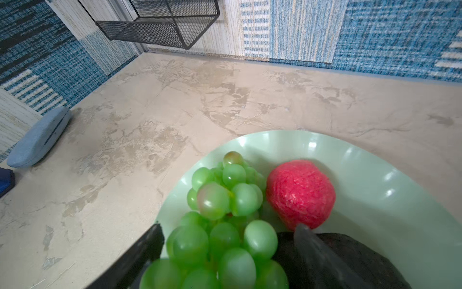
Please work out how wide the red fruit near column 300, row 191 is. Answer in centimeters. Close to 5.2 centimeters.
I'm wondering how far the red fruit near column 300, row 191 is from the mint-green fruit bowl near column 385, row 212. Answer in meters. Roughly 0.068 meters in a straight line.
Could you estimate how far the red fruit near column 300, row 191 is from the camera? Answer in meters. Maybe 0.136 meters.
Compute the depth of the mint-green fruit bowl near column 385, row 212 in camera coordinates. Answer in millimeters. It's roughly 130 millimeters from the lens.
